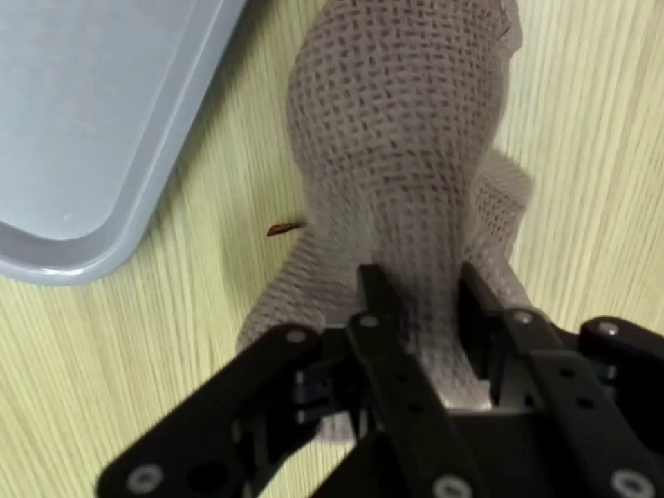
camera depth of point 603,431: 81 mm
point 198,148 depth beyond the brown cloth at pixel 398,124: 105 mm
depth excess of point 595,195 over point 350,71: 120 mm
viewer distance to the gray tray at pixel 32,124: 238 mm
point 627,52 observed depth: 230 mm
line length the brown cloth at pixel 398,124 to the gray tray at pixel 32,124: 189 mm
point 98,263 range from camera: 259 mm
